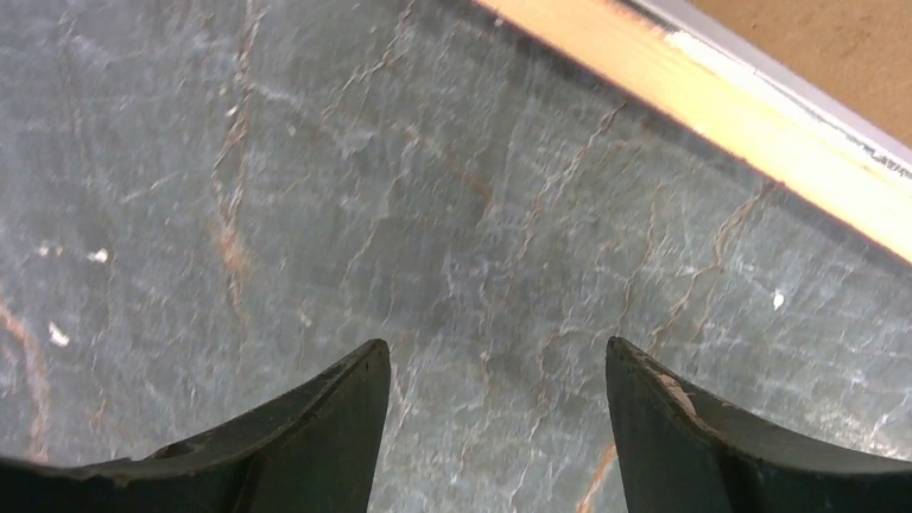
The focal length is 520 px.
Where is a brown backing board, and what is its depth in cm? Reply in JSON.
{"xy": [688, 82], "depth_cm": 13.9}
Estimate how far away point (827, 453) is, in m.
0.07
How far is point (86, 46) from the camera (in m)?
0.17
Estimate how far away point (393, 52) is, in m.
0.16
